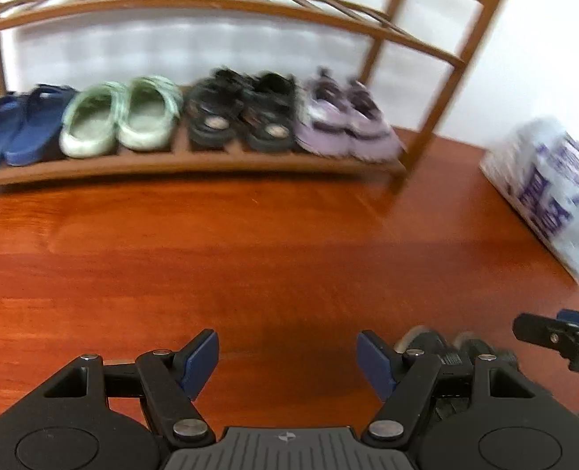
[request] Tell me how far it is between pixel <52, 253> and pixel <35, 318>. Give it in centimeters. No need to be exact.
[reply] 8 cm.
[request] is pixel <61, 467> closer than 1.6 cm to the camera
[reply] No.
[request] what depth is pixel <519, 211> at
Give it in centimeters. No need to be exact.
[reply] 61 cm.
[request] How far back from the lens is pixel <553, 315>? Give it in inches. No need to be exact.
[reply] 18 in.
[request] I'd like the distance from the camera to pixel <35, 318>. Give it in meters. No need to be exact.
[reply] 0.25 m.
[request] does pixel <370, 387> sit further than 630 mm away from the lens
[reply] No.
